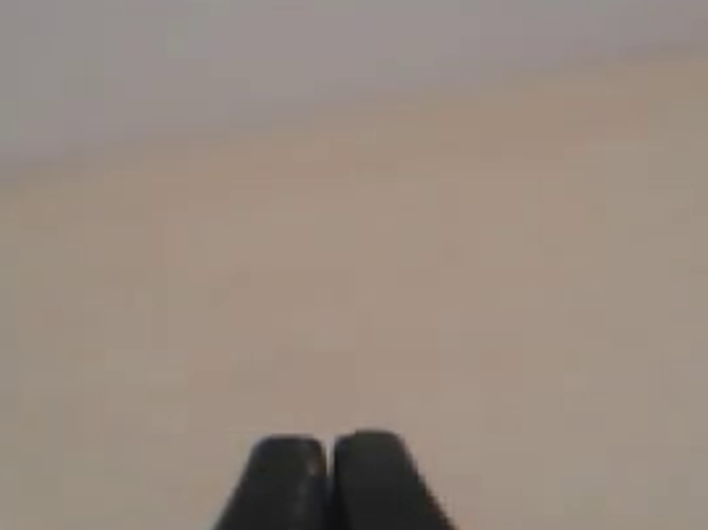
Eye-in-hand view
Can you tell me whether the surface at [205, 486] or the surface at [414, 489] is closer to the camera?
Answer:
The surface at [414, 489]
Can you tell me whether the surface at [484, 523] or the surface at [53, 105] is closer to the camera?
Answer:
The surface at [484, 523]
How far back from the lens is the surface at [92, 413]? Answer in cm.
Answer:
51.6 centimeters
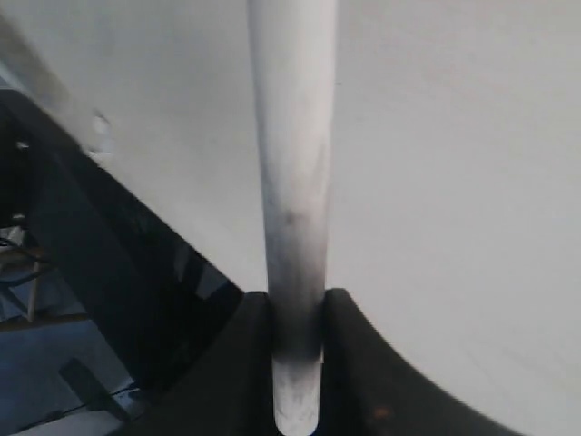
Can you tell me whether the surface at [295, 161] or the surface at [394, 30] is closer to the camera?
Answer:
The surface at [295, 161]
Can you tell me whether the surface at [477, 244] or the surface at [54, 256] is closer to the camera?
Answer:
The surface at [477, 244]
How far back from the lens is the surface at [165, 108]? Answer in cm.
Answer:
30.1 centimeters
